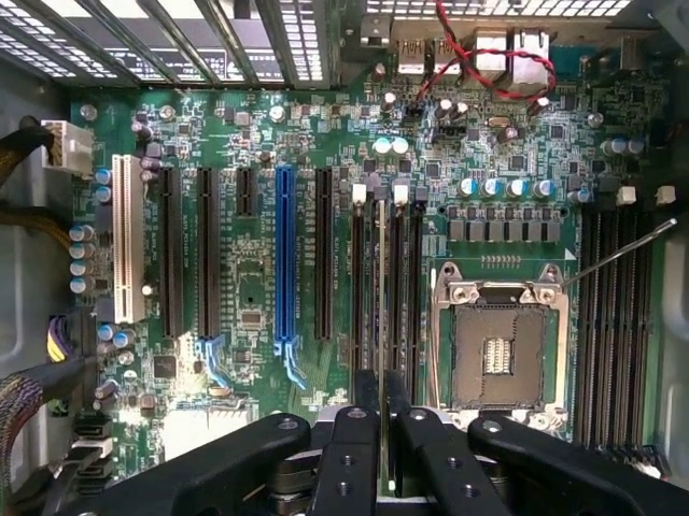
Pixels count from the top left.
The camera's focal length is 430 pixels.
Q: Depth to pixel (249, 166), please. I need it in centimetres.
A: Its depth is about 22 cm.
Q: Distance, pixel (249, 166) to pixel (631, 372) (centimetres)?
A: I'd say 24 cm.
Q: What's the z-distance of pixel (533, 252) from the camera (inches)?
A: It's roughly 9 in from the lens.
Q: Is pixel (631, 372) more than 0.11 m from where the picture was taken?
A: Yes
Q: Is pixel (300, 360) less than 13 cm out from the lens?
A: No
